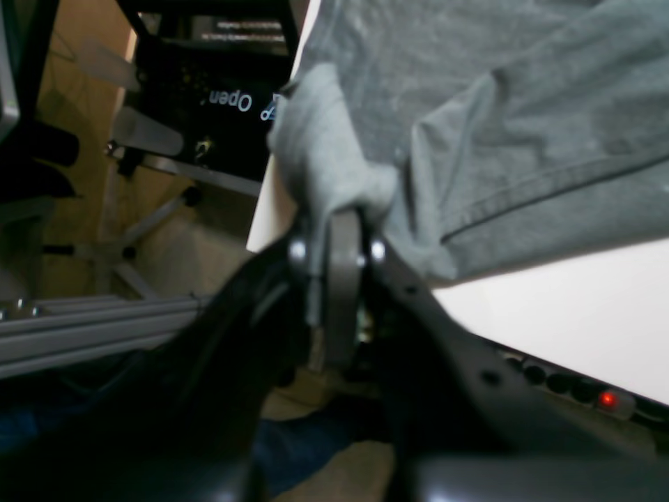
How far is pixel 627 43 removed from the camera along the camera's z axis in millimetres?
180

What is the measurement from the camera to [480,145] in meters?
0.211

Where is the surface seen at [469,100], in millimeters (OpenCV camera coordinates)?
(74, -83, 211)

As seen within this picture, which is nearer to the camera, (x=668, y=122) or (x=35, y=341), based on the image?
(x=668, y=122)

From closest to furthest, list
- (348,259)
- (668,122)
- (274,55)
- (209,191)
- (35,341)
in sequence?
(348,259) < (668,122) < (35,341) < (274,55) < (209,191)

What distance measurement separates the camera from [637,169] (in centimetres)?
17.9

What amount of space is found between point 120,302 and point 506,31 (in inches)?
20.81

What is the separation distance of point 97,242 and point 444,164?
56.50 inches

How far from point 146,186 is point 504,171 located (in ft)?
4.867

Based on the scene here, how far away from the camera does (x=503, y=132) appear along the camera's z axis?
0.204m

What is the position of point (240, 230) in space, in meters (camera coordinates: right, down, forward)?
(-0.311, -0.068, 1.248)

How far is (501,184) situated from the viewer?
206 millimetres

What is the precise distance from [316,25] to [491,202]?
0.182 meters

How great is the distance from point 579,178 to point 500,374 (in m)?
0.163

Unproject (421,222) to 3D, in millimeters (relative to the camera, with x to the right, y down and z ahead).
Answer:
(48, -16, 213)

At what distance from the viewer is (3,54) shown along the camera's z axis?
283mm

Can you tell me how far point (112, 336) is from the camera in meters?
0.477

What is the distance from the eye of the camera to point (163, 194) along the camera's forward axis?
1386mm

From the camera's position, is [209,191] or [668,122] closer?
[668,122]

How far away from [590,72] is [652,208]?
7.1 centimetres

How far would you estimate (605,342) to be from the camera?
184 millimetres

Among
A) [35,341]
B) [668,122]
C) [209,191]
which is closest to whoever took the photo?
[668,122]

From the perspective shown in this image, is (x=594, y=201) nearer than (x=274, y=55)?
Yes
